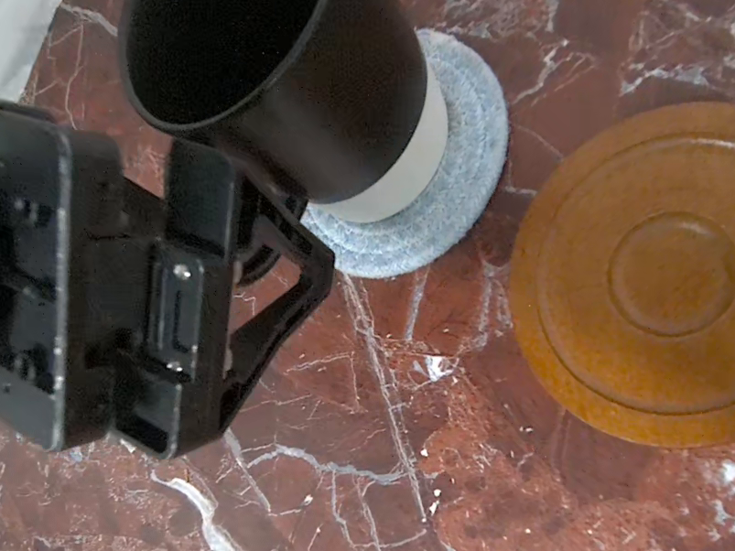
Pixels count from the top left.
(1) Estimate the distance from the camera to the woven coaster seen at (456, 196). Measure in centimeters. Tell me briefly.
Solution: Approximately 26.0 cm.
(2) Estimate the distance from the camera to the wooden disc seen at (694, 271). Measure in centimeters. Tell me briefly.
Solution: Approximately 20.9 cm.
(3) Estimate the distance from the camera to point (312, 263). Measure in centimeters. Tell me briefly.
Solution: Approximately 19.9 cm.
